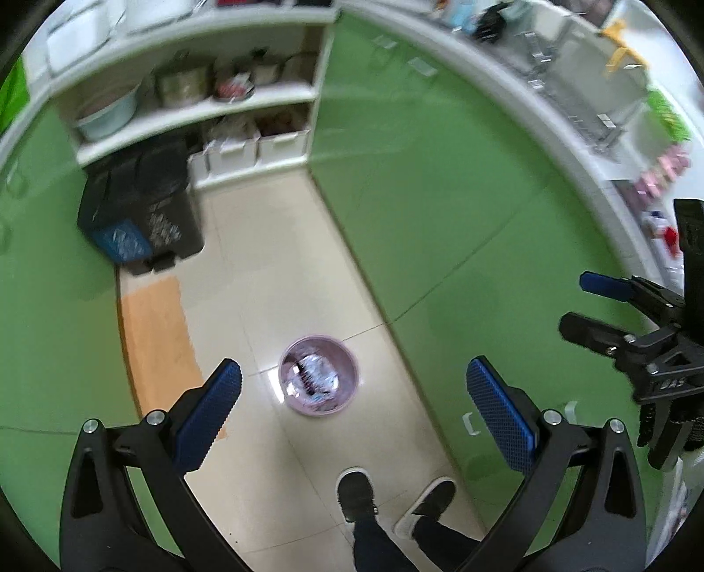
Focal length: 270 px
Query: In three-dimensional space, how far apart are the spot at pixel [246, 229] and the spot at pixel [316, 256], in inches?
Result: I get 12.1 inches.
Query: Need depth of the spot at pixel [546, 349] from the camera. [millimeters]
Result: Estimated at 376 millimeters.
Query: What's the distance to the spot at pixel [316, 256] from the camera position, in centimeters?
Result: The spot at pixel [316, 256] sits about 102.8 centimeters away.
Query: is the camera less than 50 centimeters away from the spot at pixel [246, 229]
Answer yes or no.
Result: No.
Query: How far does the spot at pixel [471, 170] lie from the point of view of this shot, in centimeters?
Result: About 41.6 centimeters from the camera.
